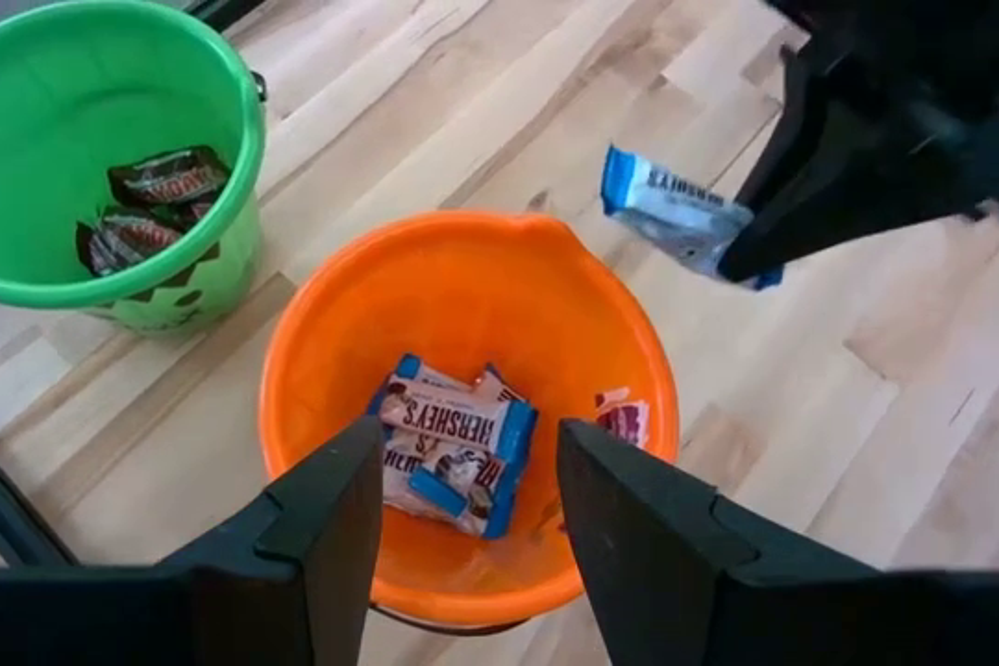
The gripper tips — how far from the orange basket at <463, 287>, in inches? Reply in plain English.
Distance from the fingertips to the orange basket at <463, 287>: 8 in.
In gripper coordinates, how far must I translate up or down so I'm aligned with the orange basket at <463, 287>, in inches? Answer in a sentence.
You'd move 1 in down.
